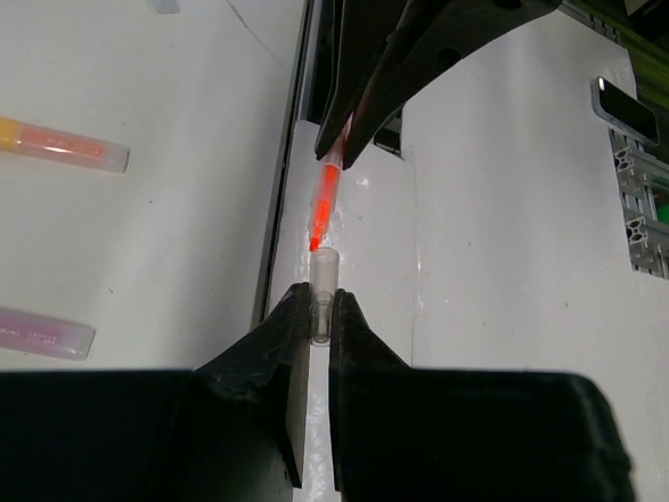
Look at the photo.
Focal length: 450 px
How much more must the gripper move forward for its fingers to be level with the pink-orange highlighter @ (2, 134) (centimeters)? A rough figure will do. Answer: 19
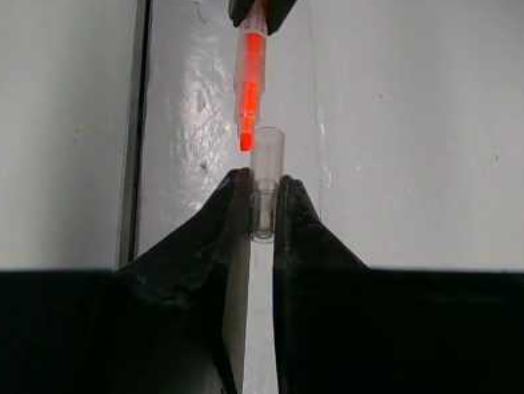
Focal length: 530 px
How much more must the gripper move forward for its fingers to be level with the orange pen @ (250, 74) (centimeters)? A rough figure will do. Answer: 4
